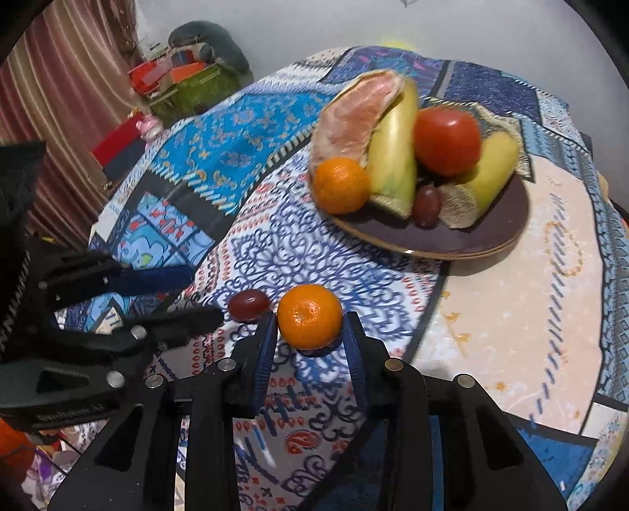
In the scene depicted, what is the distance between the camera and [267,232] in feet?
0.591

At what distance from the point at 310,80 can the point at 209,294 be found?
404mm

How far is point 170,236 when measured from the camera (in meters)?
0.202

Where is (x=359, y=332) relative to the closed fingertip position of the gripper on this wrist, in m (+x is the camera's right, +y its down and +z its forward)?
(0.021, -0.006, -0.031)

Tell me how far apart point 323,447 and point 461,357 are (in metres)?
0.088

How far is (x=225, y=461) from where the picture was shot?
4.2 centimetres

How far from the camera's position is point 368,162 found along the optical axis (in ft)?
0.500

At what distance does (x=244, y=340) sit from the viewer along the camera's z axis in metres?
0.094

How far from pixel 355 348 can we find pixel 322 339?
1.02 inches

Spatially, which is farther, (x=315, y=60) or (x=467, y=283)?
(x=315, y=60)

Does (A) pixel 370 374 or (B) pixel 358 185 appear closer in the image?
(A) pixel 370 374

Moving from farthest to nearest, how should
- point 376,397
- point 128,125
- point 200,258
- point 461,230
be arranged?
point 128,125 > point 200,258 > point 461,230 > point 376,397

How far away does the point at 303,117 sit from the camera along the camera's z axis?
28.6 cm

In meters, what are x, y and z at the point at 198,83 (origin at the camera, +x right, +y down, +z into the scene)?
(-0.617, -1.002, 1.004)

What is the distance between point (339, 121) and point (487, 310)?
6.21 inches

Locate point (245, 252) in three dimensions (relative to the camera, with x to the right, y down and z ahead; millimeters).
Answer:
(-48, -6, 183)

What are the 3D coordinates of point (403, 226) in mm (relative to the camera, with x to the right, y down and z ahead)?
(65, -23, 155)

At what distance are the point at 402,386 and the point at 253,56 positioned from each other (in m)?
1.651

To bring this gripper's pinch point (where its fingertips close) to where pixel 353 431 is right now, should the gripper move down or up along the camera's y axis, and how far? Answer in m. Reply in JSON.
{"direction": "down", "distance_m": 0.050}

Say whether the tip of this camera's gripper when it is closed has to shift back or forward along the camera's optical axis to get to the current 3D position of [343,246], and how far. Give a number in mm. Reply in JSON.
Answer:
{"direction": "forward", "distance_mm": 39}

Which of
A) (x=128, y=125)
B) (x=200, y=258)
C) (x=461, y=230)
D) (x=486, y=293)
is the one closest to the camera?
(x=486, y=293)

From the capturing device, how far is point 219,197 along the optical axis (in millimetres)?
227

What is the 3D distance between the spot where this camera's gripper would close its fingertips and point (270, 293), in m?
0.041

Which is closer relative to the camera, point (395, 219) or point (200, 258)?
point (395, 219)

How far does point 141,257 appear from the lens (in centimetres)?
19.9

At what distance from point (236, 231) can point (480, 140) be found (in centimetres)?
19.2

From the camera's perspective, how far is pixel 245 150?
252 mm
